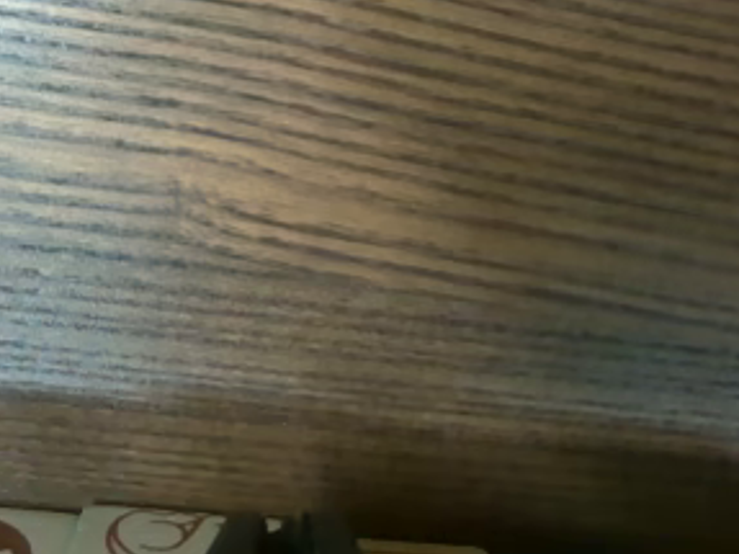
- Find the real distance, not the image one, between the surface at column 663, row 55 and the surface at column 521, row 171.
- 2.3cm
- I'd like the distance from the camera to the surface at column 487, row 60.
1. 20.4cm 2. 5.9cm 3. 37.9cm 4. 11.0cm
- 4.
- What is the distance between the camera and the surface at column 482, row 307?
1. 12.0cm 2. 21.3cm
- 1.
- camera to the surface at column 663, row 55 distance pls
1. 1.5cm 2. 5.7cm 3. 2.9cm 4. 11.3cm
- 4.
